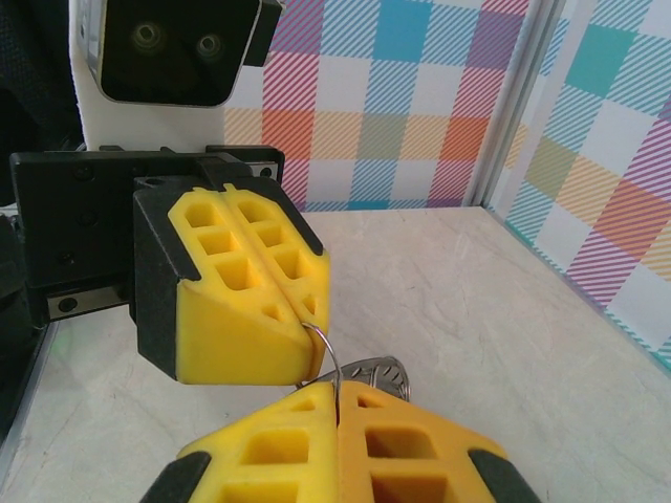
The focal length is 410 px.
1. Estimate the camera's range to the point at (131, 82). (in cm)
12.3 centimeters.
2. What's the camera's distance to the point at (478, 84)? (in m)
0.743 meters.
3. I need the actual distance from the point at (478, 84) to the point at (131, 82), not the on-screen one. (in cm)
74.7 centimeters.
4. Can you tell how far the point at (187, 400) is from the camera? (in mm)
402 millimeters.
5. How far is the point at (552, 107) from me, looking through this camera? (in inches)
27.6 inches.
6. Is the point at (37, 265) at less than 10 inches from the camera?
Yes.
